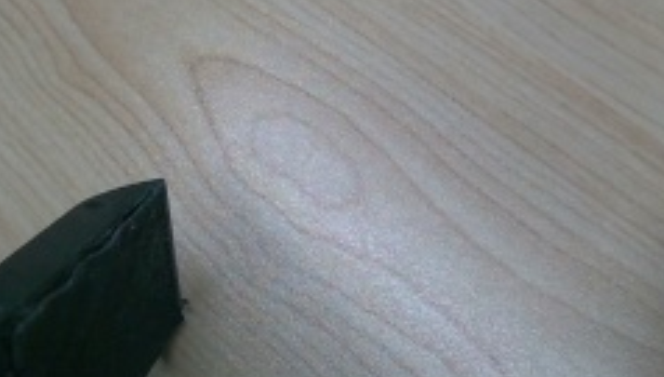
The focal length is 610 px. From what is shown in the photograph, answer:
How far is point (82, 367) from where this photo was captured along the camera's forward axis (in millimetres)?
67

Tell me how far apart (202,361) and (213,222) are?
23 mm

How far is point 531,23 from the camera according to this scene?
11.9 centimetres

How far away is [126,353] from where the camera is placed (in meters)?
0.075

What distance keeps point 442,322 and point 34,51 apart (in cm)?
9.7

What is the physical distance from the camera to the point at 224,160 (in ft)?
0.369

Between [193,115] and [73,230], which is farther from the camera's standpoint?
[193,115]

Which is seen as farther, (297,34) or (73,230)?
(297,34)

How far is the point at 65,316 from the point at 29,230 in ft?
0.175

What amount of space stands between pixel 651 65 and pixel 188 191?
0.297 feet

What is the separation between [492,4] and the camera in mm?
122

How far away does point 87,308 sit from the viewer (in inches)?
2.64

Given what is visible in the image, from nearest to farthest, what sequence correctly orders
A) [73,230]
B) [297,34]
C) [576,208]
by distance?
[73,230] → [576,208] → [297,34]

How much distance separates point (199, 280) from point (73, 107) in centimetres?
4.5

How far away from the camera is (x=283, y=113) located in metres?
0.116

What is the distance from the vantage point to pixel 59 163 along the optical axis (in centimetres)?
11.6

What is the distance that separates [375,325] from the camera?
0.316ft

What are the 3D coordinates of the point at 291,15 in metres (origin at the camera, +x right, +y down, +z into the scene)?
(-0.008, -0.036, 0.126)

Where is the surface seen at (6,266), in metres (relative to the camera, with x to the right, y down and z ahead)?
(-0.033, 0.008, 0.065)

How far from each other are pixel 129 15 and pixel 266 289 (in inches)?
2.66

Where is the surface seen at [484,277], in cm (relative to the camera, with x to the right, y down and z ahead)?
(2.5, 1.5, 9.7)

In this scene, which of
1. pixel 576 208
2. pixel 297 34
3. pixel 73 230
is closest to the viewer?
pixel 73 230

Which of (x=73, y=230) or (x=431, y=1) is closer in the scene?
(x=73, y=230)
